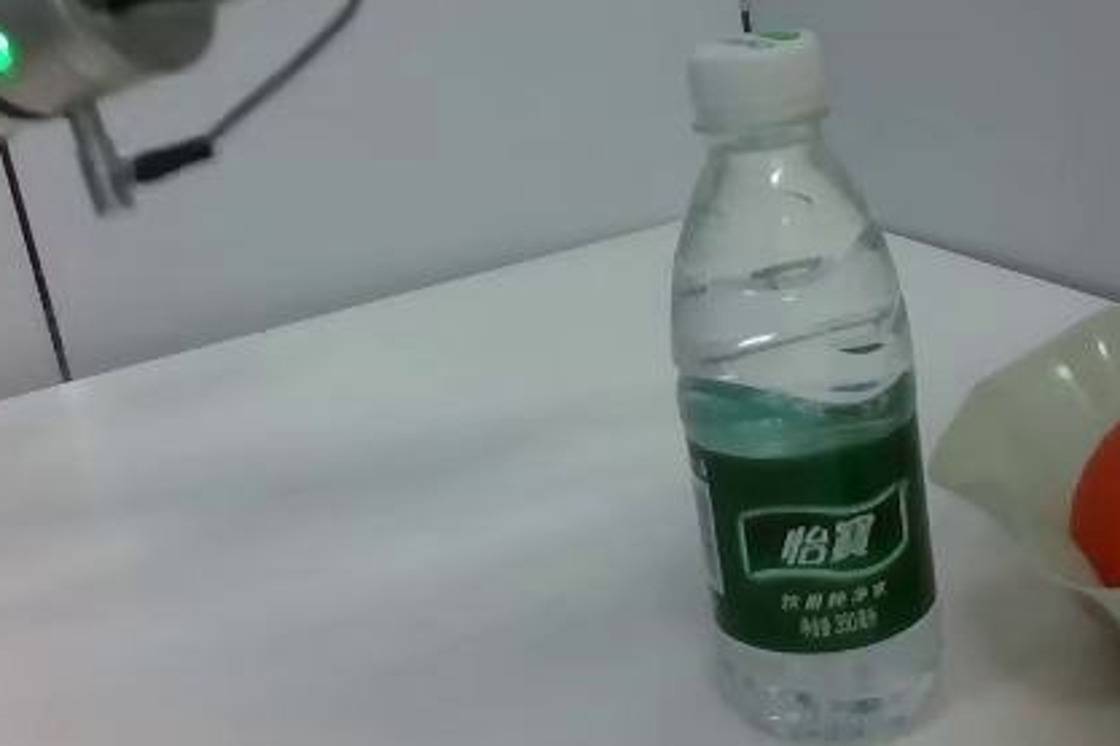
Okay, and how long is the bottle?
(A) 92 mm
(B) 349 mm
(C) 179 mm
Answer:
(C)
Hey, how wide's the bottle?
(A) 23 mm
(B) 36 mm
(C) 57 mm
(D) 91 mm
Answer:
(C)
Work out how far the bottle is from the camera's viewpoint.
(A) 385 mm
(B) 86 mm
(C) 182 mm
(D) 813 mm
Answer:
(A)
